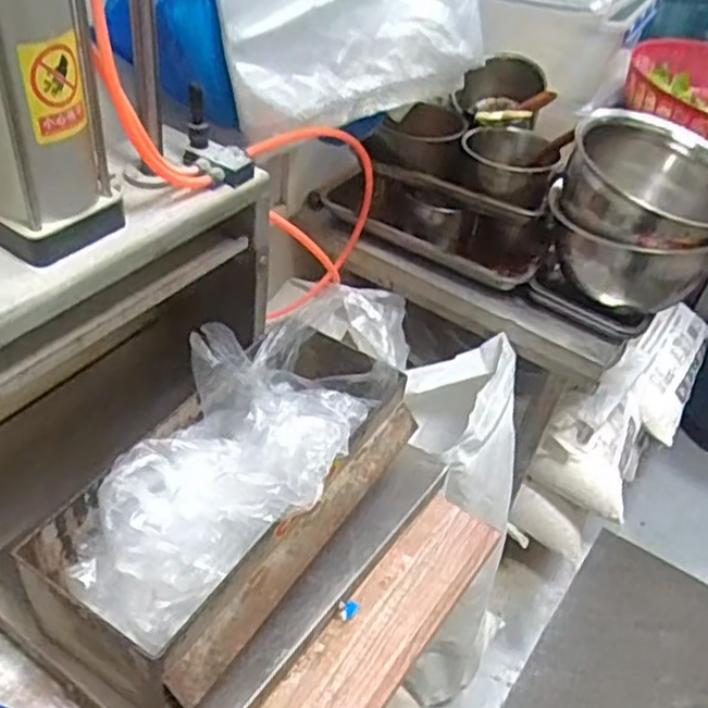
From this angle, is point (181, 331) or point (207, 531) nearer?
point (207, 531)

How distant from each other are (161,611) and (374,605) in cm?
27.5

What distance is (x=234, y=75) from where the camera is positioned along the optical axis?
0.929m

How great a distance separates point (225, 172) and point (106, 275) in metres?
0.202

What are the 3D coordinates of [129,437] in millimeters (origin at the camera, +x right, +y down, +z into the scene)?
(-305, 116, 989)

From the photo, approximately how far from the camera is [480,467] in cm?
109.4

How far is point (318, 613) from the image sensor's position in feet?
2.537

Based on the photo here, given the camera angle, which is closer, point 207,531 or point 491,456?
point 207,531

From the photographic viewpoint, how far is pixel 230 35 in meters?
0.903

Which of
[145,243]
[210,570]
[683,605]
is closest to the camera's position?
[210,570]

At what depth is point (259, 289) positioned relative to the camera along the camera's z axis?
3.327 ft

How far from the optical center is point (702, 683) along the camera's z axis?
5.455 ft

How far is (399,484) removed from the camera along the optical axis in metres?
0.938

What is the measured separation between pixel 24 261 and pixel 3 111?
13.9cm

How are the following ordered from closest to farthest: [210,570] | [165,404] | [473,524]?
[210,570] < [473,524] < [165,404]

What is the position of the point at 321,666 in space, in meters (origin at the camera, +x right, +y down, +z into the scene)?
(-0.036, 0.338, 0.779)

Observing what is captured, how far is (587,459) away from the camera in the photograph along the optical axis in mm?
1540

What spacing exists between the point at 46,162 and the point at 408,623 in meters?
0.606

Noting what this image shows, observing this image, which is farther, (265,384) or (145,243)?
(265,384)

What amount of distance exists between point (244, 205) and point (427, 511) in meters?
0.445

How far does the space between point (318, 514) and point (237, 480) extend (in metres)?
0.131

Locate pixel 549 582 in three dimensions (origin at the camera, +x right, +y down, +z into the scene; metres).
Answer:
(0.476, 0.563, 1.812)

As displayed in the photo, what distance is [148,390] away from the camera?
1.046m
